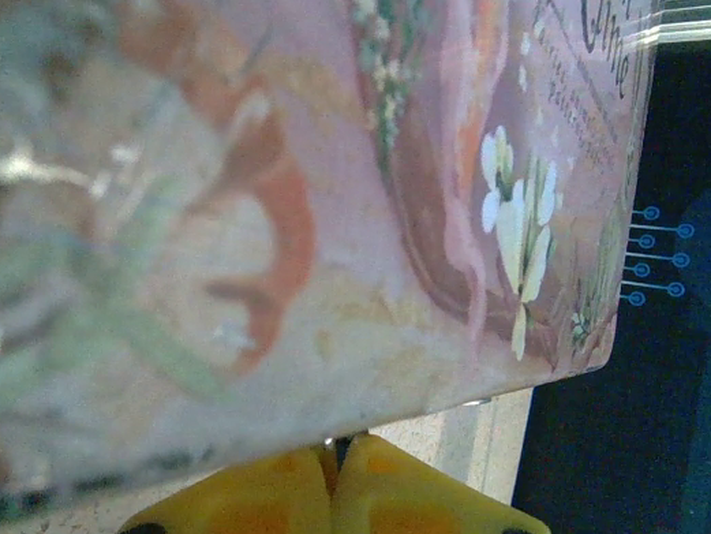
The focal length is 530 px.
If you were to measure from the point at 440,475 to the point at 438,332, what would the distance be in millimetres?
24

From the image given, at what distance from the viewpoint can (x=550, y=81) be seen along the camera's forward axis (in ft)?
0.387

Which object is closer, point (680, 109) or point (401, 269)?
point (401, 269)

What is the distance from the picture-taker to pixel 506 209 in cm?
11.0

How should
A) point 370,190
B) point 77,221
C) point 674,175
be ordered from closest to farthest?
point 77,221 → point 370,190 → point 674,175

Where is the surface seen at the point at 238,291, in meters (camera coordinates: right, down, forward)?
(-0.012, 0.003, 0.055)

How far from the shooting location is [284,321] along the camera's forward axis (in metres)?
0.061

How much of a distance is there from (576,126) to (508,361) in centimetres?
6.2

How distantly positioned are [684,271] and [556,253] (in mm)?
631

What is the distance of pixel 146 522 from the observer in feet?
0.203

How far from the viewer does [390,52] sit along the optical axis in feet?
0.231

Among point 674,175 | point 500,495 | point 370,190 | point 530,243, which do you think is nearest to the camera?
point 370,190

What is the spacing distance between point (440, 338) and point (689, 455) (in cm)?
67.1

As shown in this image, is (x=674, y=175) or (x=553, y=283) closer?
(x=553, y=283)

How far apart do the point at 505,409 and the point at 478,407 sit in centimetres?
11.1

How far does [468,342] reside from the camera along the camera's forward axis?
0.101 m

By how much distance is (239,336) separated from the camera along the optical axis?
0.185ft

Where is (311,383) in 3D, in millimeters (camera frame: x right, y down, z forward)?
(-5, 14, 66)

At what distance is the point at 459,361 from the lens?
0.098 meters

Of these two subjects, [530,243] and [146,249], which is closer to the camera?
[146,249]

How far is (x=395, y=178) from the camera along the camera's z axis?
7.5 cm

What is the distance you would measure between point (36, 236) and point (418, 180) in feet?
0.177

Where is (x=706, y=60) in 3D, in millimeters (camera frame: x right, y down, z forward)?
(447, -263, 700)
